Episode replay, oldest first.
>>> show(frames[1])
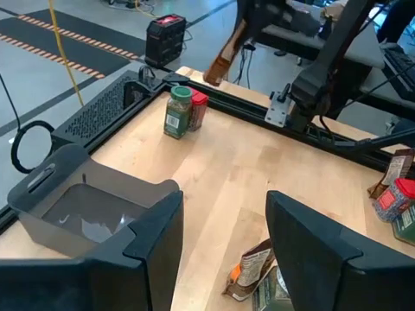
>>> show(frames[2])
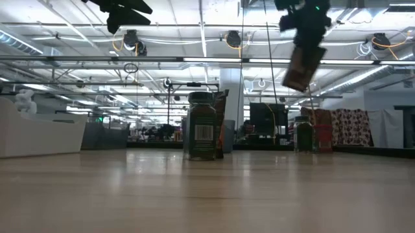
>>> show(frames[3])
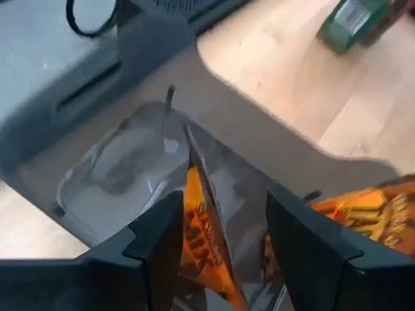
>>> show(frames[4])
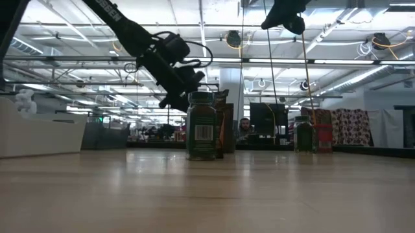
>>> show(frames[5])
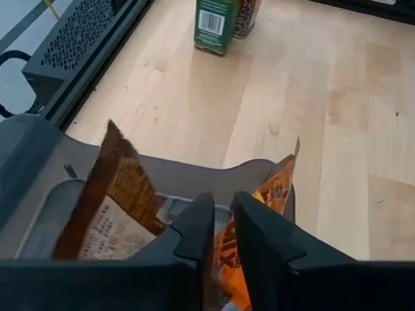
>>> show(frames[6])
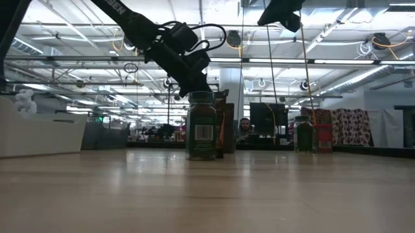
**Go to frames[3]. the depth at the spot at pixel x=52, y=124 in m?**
Around 0.149m.

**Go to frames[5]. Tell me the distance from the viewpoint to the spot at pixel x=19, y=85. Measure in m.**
About 1.298m from the camera.

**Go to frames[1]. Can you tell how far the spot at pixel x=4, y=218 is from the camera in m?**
That's 0.381m.

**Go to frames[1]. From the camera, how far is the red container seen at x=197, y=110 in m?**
0.615m or so.

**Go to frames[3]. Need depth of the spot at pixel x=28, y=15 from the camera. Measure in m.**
It's roughly 1.241m from the lens.

